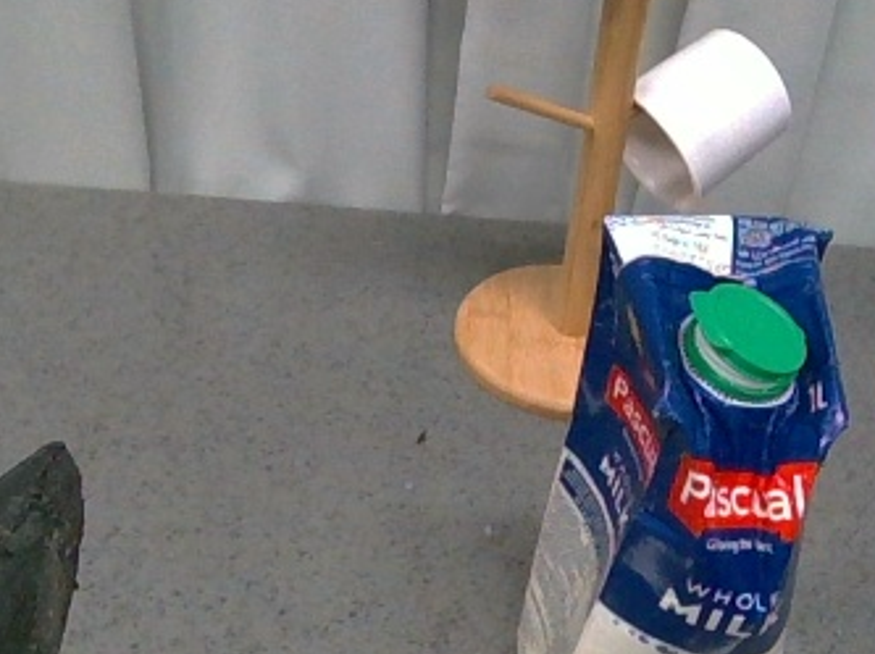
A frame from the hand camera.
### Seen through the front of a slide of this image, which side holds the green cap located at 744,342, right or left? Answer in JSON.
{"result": "right"}

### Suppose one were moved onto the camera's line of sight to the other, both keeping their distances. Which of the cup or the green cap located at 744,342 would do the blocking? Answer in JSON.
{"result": "the green cap"}

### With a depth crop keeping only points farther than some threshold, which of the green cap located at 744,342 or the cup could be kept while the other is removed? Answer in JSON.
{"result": "the cup"}

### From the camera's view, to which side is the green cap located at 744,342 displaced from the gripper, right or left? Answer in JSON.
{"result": "right"}

